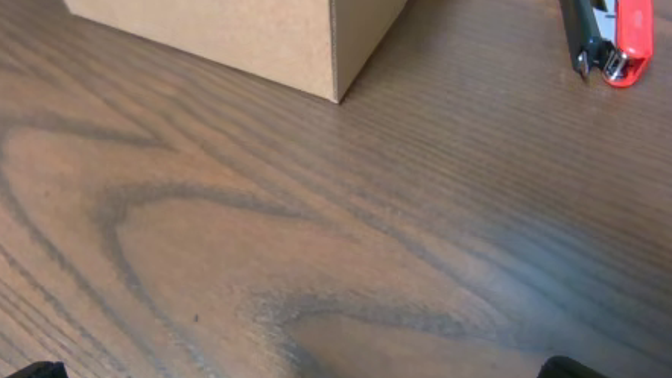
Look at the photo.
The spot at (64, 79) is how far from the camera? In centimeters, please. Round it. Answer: The spot at (64, 79) sits about 27cm away.
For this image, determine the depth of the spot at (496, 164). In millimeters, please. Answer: Depth: 232mm.
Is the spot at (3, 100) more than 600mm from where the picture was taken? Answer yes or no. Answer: no
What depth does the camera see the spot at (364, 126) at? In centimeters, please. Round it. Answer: 25cm.
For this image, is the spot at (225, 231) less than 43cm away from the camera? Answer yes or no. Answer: yes
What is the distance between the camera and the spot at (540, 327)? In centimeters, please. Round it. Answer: It's about 19cm away.
